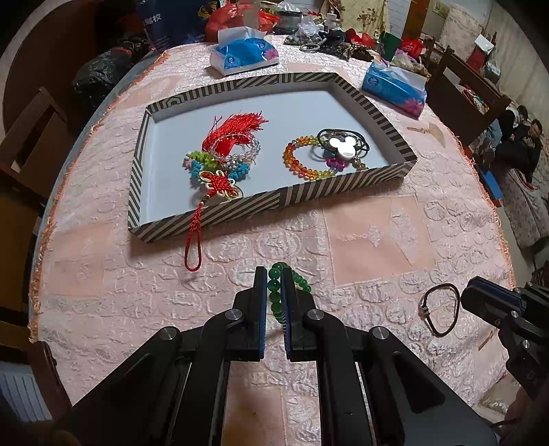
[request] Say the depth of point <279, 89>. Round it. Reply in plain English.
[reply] That's 12 inches.
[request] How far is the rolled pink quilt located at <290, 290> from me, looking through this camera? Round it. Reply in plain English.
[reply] There isn't a rolled pink quilt in this view.
